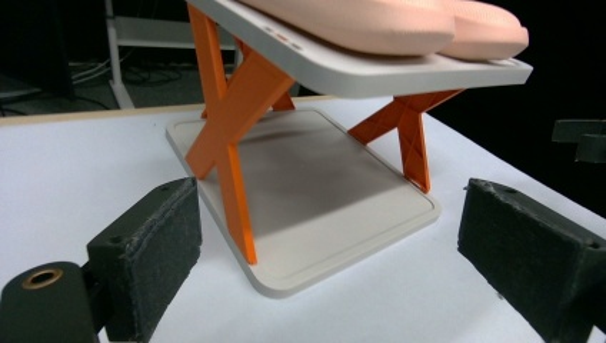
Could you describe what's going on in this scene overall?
A small rack with two light grey shelves and orange supports stands on a white table, with pale pink rounded items on its upper shelf. Dark gripper jaws come in from the left and right, and the background is mostly dark with some cables and a light-coloured frame.
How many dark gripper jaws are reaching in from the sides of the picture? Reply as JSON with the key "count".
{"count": 2}
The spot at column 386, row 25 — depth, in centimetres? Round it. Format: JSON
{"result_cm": 15}
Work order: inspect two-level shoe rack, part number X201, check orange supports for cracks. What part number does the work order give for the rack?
Part number X201
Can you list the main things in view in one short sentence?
There is a small two-level rack with orange supports, pale pink rounded items on top of it, a white table, and dark gripper jaws.
